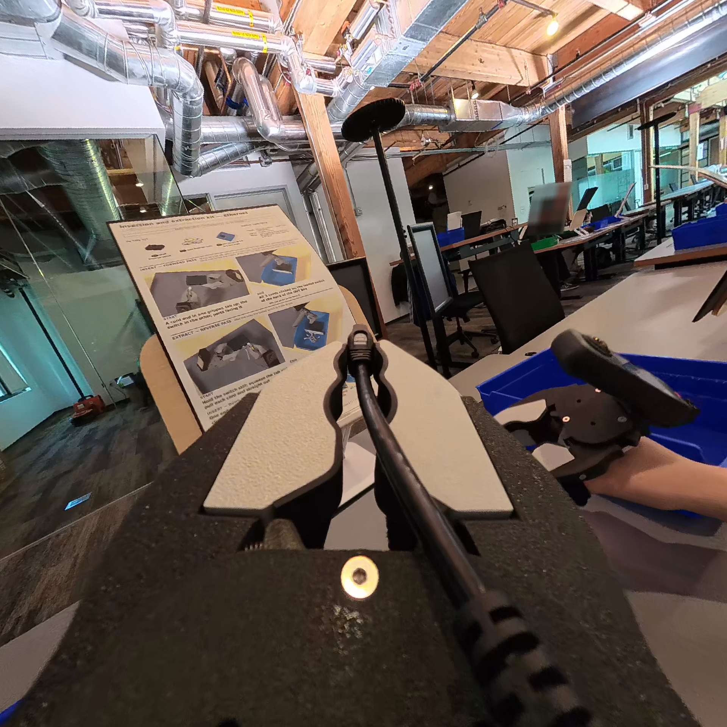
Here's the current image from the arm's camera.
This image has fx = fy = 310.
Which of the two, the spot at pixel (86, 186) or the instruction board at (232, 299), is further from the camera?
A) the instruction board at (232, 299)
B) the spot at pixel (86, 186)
B)
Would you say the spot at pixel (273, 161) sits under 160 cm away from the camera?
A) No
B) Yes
A)
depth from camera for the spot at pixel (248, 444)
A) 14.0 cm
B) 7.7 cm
B)
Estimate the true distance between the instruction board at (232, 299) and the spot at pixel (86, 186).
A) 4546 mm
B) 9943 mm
A)
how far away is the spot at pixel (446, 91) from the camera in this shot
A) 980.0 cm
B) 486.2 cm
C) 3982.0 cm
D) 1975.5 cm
B)
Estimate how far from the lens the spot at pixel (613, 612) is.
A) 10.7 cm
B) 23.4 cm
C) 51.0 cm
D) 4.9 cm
D)
